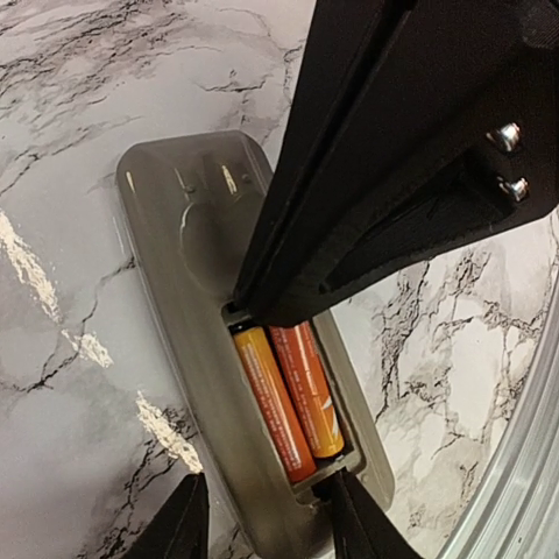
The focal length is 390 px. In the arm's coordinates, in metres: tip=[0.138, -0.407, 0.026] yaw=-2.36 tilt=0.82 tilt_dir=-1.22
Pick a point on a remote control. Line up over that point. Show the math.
Remote control: pixel (177, 221)
Where the gripper would land: (269, 491)
Gap right in the picture ≈ -0.027 m
Gap up in the picture ≈ 0.069 m
Picture right, in the arm's axes = (cos(yaw), sin(yaw)) = (cos(-2.36), sin(-2.36)) = (-0.710, -0.704)
Picture up, in the arm's axes = (-sin(yaw), cos(yaw)) = (0.704, -0.710)
Move = gap right × picture right + gap up × picture up = -0.027 × (-0.710, -0.704) + 0.069 × (0.704, -0.710) = (0.068, -0.030) m
Target = tip + move = (0.138, -0.407) + (0.068, -0.030) = (0.206, -0.437) m
Length of the move = √(0.068² + (-0.030)²) = 0.074 m
Already lined up (within 0.02 m)? 0.074 ≥ 0.02, so no
